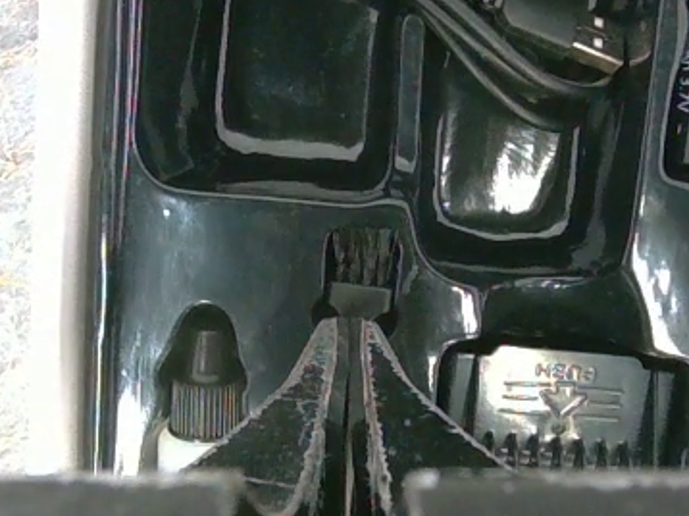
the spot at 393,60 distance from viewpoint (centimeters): 17.3
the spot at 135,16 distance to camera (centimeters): 14.7
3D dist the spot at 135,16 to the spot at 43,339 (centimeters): 6.6
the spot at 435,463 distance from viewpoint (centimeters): 8.2
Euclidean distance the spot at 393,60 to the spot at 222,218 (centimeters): 5.6
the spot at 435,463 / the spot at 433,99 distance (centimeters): 10.5
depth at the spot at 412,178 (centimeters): 16.1
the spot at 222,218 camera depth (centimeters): 15.2
